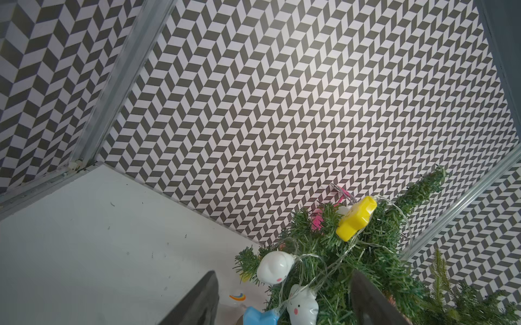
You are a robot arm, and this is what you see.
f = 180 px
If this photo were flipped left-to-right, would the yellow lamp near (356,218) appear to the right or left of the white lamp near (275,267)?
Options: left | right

left

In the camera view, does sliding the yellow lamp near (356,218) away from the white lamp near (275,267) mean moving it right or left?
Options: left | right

right

